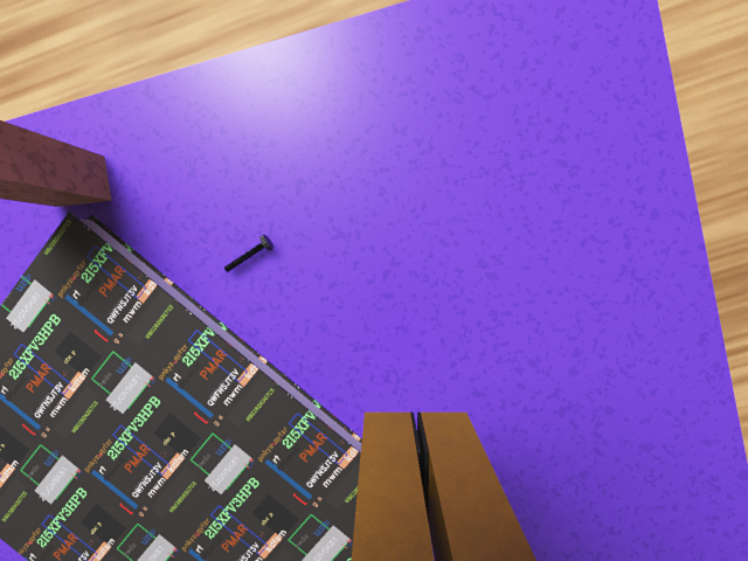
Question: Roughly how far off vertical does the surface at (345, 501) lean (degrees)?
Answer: 90°

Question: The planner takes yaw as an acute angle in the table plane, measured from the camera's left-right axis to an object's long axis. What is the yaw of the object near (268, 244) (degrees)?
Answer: 33°

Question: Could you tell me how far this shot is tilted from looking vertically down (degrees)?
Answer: 5°

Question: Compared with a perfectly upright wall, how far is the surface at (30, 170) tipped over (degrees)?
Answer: 0°

